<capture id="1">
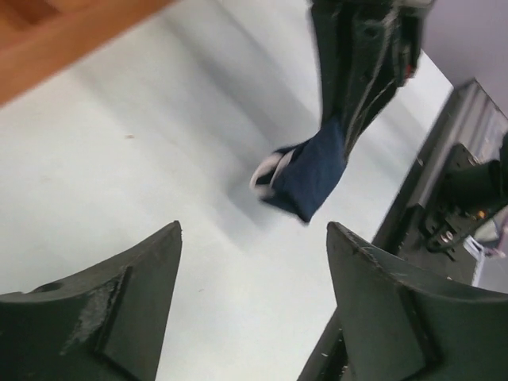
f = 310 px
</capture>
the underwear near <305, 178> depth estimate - 23.1 cm
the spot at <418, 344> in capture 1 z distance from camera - 6.6 cm
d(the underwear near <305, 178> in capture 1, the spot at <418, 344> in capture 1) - 17.1 cm
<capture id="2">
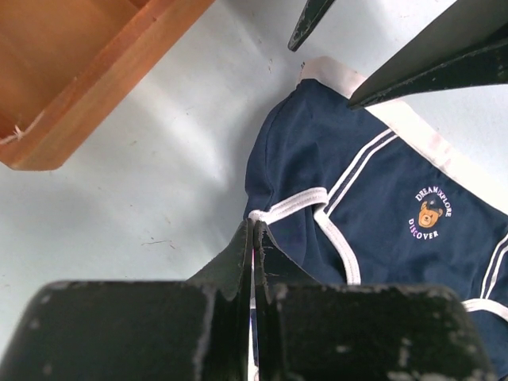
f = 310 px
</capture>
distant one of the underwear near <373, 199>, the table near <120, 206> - the underwear
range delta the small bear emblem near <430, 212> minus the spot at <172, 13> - 9.4 cm
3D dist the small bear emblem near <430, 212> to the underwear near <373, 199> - 5.2 cm
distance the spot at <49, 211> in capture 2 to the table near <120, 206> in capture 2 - 3.4 cm
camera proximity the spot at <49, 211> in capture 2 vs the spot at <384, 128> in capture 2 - the spot at <49, 211> in capture 2
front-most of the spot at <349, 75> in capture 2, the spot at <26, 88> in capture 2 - the spot at <26, 88> in capture 2
